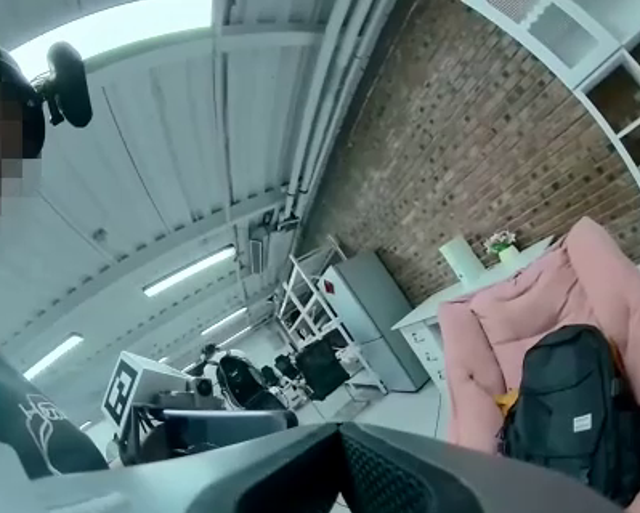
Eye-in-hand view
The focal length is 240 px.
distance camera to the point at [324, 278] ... 253.4 centimeters
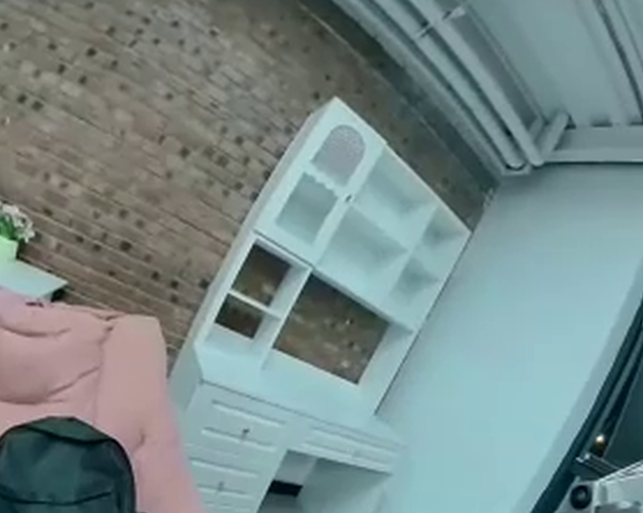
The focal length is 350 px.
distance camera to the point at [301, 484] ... 179.7 centimeters
